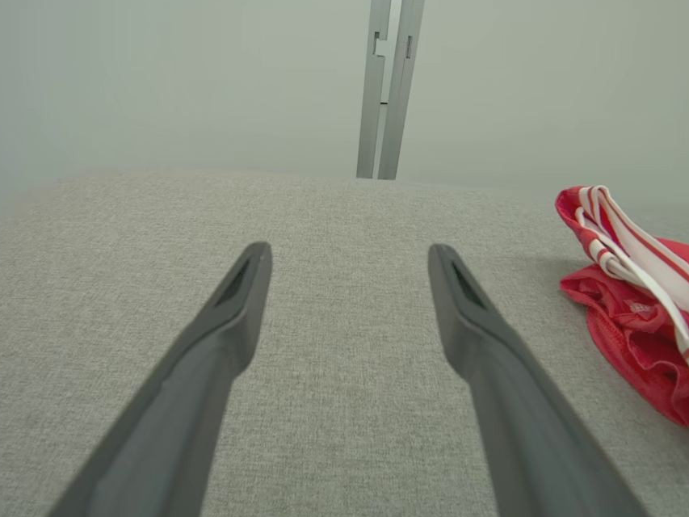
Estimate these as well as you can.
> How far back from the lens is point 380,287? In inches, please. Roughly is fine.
11
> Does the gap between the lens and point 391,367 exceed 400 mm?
nope
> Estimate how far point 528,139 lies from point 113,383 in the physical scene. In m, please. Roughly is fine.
0.77
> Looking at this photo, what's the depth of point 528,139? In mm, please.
740
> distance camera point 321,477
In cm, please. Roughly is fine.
19
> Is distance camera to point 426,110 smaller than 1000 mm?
yep
